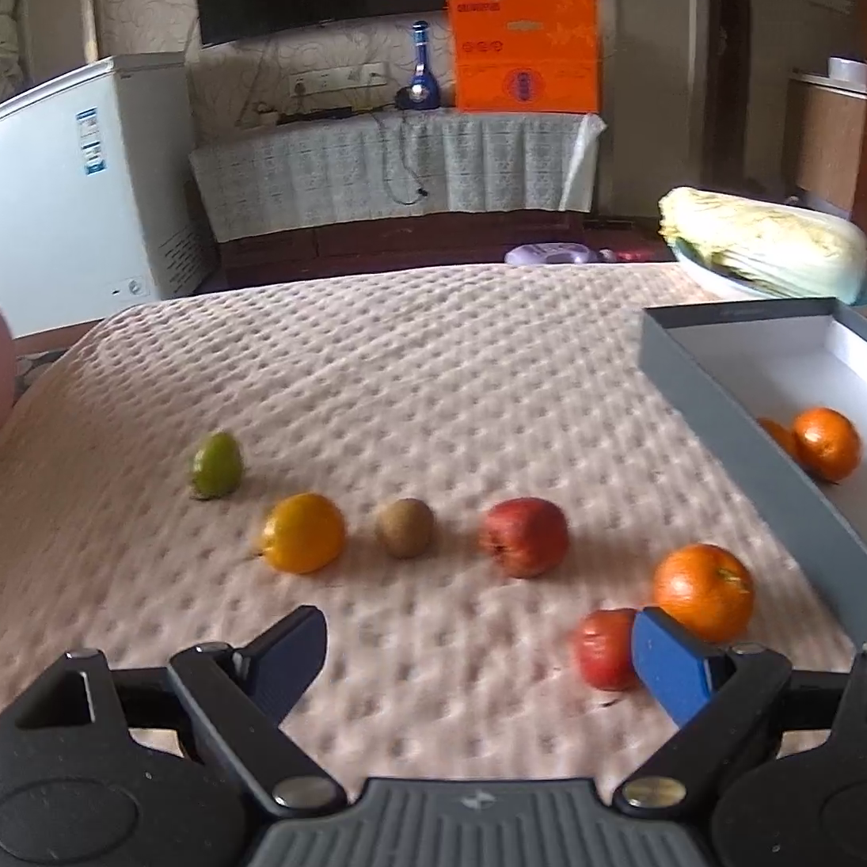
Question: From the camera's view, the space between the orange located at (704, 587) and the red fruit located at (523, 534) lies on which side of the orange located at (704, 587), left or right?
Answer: left

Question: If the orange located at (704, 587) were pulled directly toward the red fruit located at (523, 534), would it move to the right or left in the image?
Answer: left

